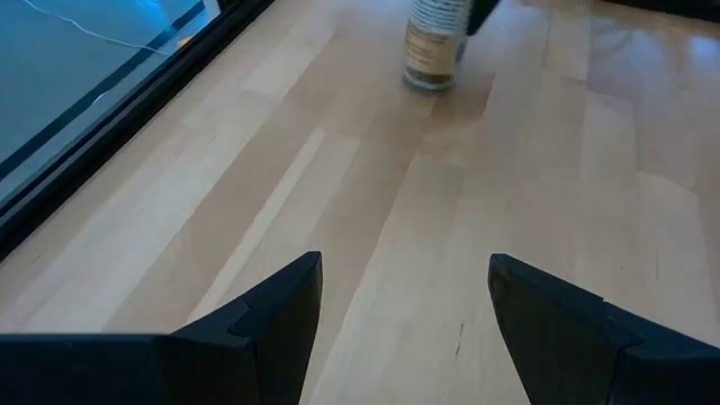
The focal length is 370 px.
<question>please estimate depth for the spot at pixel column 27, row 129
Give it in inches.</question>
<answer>Approximately 60.5 in.</answer>
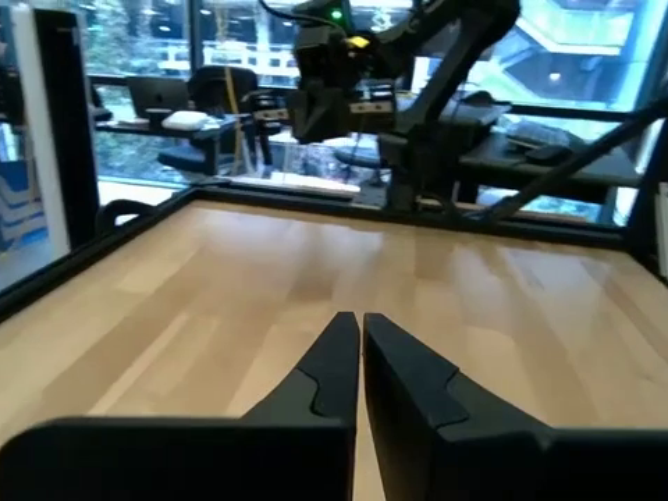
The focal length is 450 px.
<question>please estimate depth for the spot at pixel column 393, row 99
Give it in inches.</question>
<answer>Approximately 20.6 in.</answer>
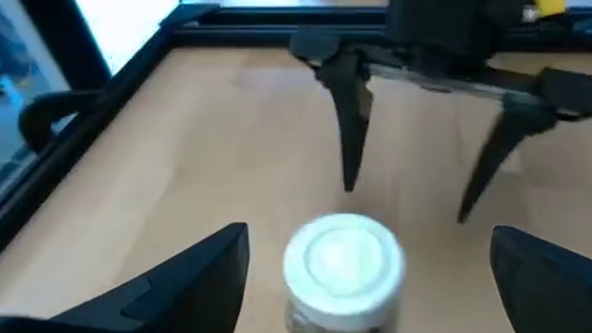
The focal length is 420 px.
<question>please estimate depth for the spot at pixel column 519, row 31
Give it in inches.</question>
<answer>Approximately 17.0 in.</answer>
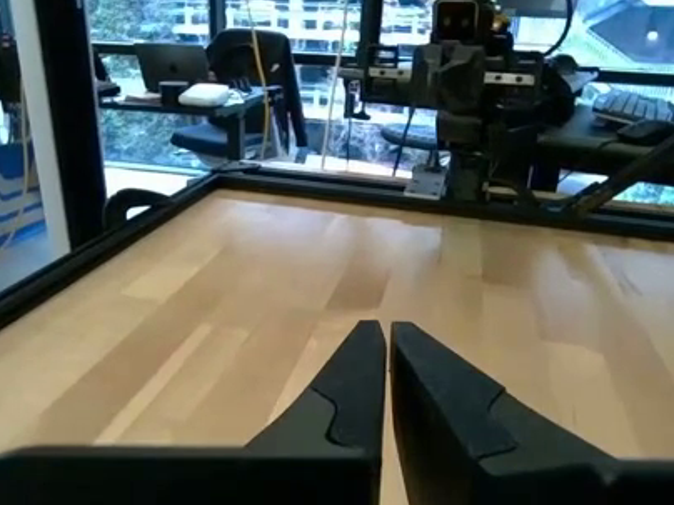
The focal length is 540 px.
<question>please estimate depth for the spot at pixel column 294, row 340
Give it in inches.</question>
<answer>Approximately 17.4 in.</answer>
